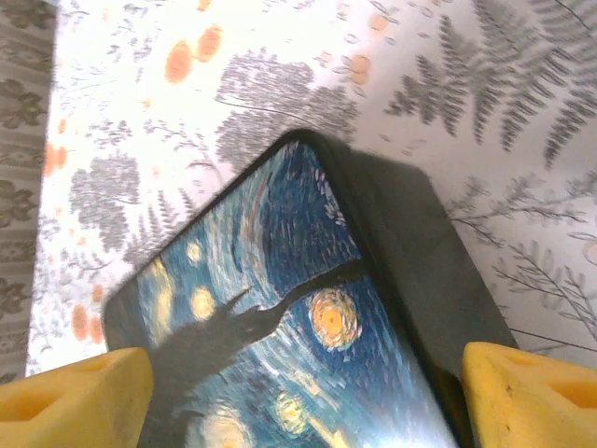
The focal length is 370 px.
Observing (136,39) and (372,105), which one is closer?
(372,105)

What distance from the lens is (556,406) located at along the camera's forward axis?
0.06m

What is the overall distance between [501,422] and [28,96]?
0.67 meters

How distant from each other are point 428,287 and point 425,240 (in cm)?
2.5

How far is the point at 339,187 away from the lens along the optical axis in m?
0.11

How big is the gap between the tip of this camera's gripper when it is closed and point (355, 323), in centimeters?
2.1

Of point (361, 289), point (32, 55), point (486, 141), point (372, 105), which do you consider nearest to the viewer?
point (361, 289)

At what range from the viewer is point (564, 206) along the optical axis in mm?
152

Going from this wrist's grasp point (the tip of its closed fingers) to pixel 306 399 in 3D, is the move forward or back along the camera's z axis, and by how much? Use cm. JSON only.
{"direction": "forward", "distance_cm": 2.5}

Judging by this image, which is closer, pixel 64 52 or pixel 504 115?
pixel 504 115

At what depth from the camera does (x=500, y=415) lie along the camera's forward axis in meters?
0.08

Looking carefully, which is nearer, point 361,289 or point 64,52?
point 361,289

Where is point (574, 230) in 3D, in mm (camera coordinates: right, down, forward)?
(113, 3, 150)

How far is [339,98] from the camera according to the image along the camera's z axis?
0.22m

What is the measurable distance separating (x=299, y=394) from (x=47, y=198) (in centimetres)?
49.5

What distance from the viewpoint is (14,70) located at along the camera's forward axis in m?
0.51

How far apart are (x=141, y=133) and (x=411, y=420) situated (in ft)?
1.10

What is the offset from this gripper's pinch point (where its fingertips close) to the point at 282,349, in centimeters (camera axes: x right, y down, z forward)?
(-0.8, 0.7, 3.1)

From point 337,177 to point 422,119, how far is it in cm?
9.8

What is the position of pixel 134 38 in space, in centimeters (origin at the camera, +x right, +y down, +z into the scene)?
(-16.4, -18.2, 35.4)

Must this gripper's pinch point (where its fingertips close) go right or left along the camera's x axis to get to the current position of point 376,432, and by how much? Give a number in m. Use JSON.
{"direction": "right", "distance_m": 0.020}

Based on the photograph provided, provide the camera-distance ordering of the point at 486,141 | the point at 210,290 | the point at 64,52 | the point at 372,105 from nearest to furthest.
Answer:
the point at 210,290, the point at 486,141, the point at 372,105, the point at 64,52

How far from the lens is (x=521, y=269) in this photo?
16.0cm

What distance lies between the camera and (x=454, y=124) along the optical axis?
17.8cm

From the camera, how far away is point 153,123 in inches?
13.04

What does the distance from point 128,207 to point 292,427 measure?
297 mm

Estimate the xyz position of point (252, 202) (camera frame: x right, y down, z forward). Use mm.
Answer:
(-18, -8, 134)
